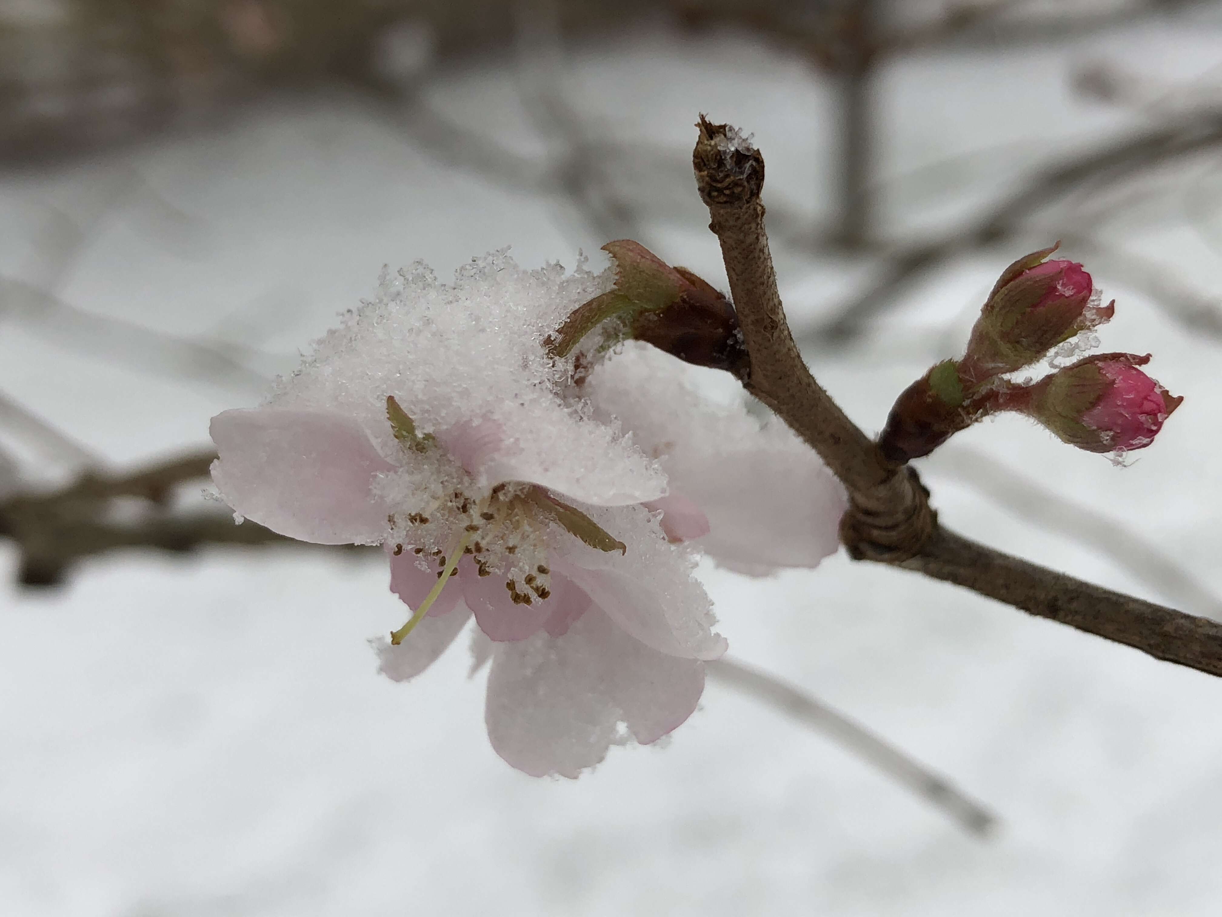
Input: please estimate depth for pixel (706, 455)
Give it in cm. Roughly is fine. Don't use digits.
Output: Ten centimetres.
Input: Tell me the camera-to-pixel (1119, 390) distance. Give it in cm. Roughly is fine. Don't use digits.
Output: Eight centimetres.
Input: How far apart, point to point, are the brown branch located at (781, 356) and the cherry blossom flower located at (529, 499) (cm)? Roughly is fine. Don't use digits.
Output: Two centimetres.
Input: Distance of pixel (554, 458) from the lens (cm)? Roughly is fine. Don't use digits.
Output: Eight centimetres.
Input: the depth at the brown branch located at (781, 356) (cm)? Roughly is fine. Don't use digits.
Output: Nine centimetres.
